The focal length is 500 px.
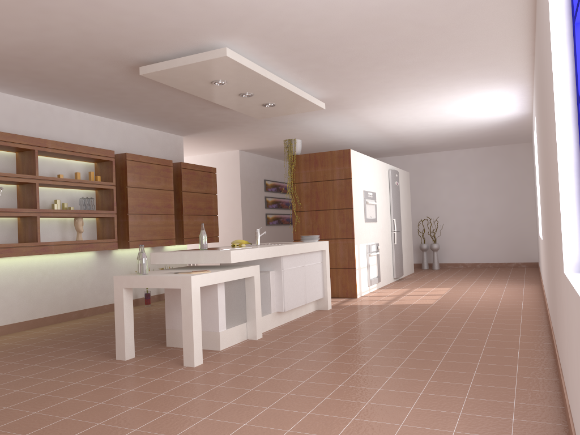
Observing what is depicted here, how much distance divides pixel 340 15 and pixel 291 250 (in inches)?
89.6

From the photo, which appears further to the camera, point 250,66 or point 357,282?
point 357,282

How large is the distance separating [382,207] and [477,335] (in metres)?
4.02

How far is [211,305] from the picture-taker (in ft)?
13.3

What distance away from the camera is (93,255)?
20.4 ft

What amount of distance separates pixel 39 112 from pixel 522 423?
5.51 meters

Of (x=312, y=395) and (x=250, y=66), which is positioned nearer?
(x=312, y=395)

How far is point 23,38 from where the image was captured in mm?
3847

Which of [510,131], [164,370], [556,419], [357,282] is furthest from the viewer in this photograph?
[510,131]

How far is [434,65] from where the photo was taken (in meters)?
4.93

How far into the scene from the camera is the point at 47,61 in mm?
4368

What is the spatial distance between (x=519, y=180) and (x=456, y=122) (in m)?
3.22

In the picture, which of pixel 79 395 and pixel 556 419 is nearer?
pixel 556 419

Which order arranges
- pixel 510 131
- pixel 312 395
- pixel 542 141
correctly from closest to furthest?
1. pixel 312 395
2. pixel 542 141
3. pixel 510 131

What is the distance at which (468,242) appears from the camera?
1055cm

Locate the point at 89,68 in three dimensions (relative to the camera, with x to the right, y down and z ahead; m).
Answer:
(-1.83, -1.36, 4.59)

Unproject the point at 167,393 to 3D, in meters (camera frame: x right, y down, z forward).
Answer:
(-0.73, 1.05, 2.99)

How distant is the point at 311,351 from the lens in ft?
12.7

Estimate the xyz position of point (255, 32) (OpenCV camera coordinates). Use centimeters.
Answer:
(-27, -145, 393)

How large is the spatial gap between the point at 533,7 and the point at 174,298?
358 cm

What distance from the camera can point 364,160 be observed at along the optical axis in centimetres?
731

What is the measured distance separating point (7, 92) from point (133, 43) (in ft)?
6.66

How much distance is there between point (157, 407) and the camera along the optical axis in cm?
276
